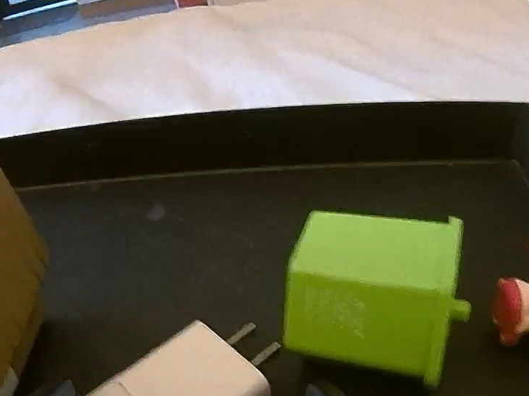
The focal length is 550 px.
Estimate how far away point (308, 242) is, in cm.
16.1
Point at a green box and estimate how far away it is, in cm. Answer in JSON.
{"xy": [370, 309], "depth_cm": 14.6}
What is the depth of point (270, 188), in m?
0.257
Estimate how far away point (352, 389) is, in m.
0.166
